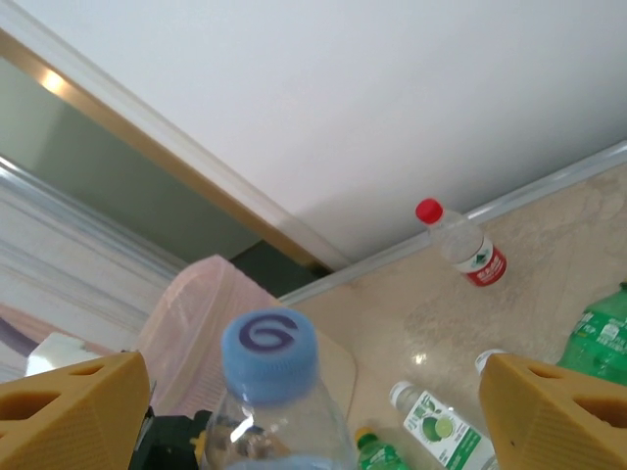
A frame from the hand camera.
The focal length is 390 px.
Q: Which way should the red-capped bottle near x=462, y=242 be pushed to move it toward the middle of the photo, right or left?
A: left
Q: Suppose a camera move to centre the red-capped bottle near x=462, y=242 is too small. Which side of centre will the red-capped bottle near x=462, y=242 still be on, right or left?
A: right
